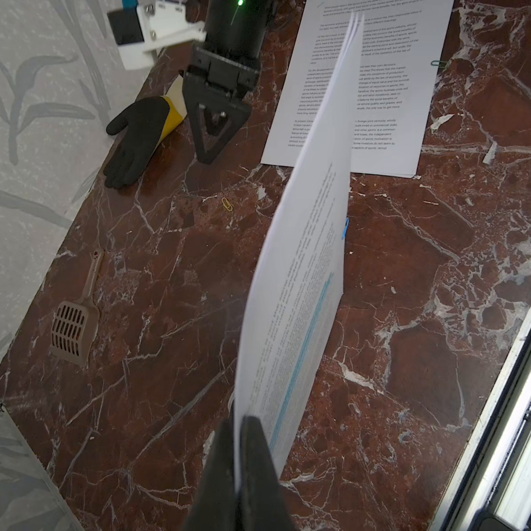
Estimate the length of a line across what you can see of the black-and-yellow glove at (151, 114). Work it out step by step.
Actual size ≈ 22.7 cm
Edge pixels: (105, 175), (180, 77)
Apparent size = √((180 - 105)² + (175 - 77)²) = 123 px
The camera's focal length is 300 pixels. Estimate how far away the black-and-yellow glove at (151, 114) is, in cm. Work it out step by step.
Distance = focal length · actual size / apparent size = 300 · 22.7 / 123 = 55.4 cm
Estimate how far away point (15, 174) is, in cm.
53.1
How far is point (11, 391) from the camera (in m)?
0.576
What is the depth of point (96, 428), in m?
0.478
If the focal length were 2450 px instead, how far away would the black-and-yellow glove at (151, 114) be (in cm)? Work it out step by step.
Distance = focal length · actual size / apparent size = 2450 · 22.7 / 123 = 452.2 cm
